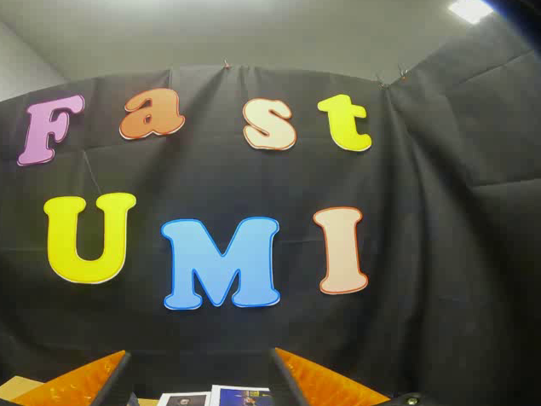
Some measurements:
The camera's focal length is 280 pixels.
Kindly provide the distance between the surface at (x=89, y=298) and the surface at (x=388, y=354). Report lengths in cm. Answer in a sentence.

Measured in 3D, the distance from the surface at (x=89, y=298) to the surface at (x=388, y=354) is 108.2 cm.

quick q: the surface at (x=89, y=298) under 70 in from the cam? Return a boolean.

true

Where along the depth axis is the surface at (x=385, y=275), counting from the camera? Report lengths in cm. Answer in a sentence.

From the lens, the surface at (x=385, y=275) is about 89.5 cm away.

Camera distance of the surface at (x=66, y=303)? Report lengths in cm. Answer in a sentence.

From where the picture was taken, the surface at (x=66, y=303) is about 66.9 cm away.

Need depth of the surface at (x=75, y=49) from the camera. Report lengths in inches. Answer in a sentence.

From where the picture was taken, the surface at (x=75, y=49) is about 81.6 in away.

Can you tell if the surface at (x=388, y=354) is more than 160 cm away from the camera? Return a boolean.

false

